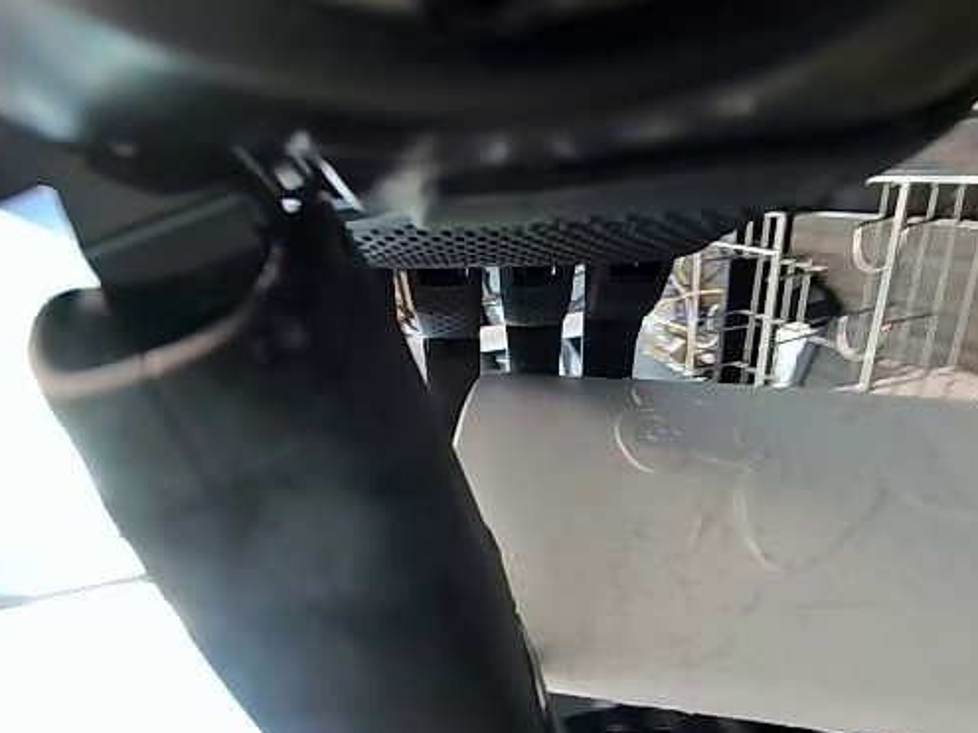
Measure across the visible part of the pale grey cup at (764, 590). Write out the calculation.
Physical size ≈ 5.6 cm
Edges: (754, 719), (781, 391)
Size in pixels = √((781 − 754)² + (719 − 391)²) = 329 px
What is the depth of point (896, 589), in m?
0.087
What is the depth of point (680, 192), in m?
0.055
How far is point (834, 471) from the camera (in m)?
0.091
